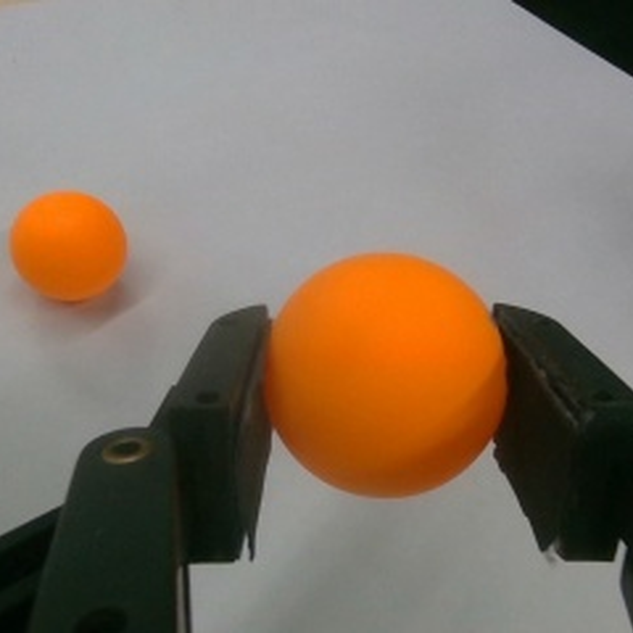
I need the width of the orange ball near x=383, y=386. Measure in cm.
3 cm wide.
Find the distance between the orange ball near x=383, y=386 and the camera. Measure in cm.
Maybe 7 cm.
